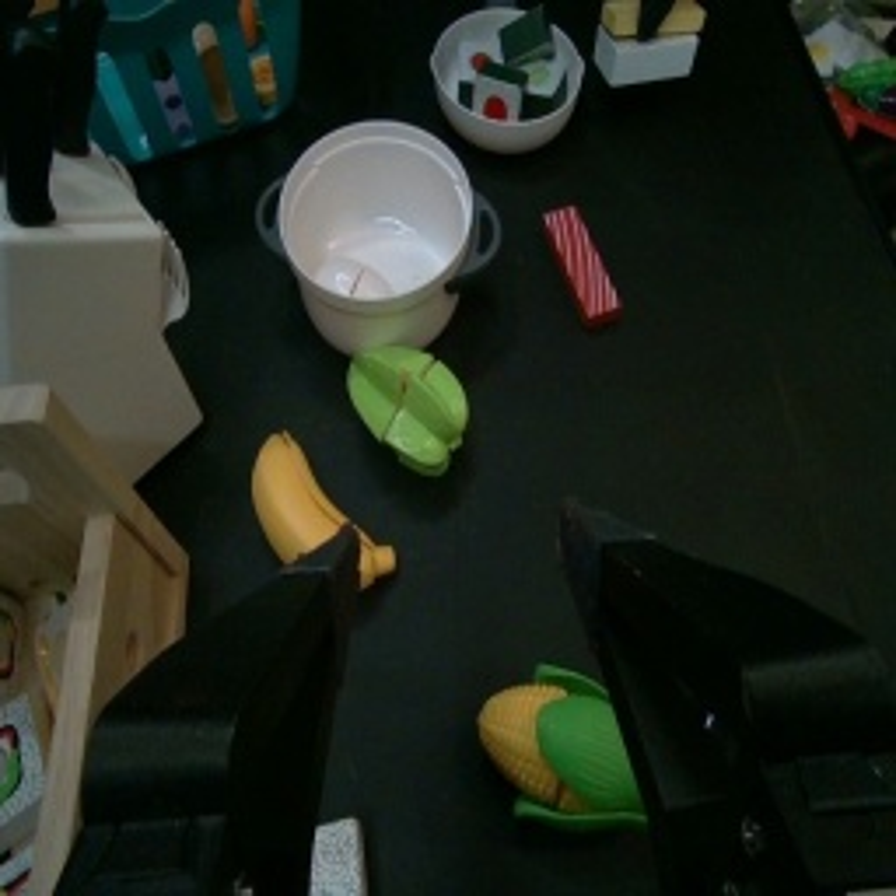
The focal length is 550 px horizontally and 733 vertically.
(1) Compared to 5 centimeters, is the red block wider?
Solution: no
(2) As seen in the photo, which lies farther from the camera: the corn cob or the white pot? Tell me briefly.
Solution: the white pot
